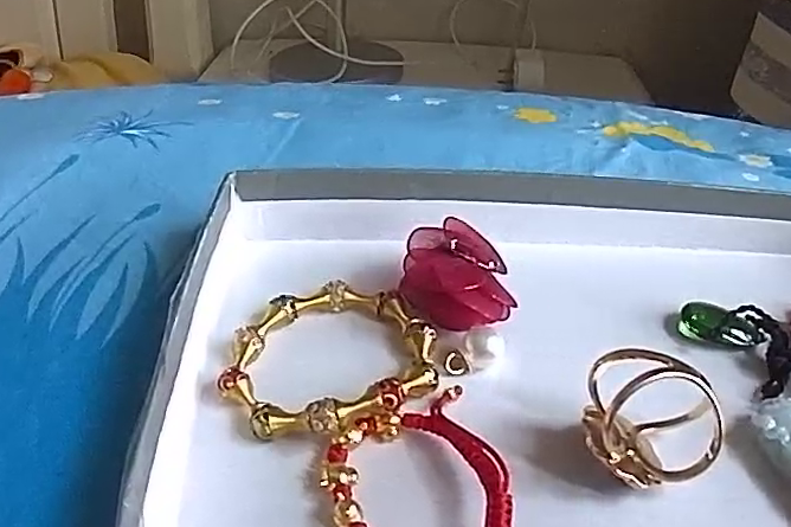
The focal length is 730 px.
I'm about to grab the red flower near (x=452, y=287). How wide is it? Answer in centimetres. 3.7 centimetres.
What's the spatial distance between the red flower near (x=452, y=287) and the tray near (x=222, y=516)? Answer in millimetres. 99 millimetres.
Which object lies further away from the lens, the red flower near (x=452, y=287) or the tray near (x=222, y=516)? The red flower.
